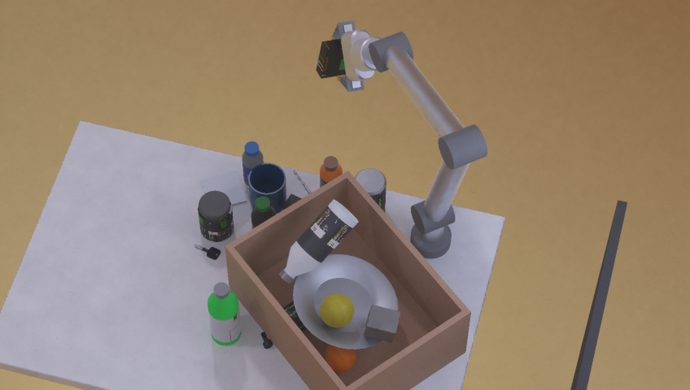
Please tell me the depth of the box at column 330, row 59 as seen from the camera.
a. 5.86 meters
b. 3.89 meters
b.
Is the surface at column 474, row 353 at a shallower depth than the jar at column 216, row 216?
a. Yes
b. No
b.
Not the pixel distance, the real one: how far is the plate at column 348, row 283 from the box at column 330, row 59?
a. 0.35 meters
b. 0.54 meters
b.
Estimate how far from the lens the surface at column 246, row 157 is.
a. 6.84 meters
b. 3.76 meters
b.
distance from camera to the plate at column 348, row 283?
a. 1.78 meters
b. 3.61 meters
b.
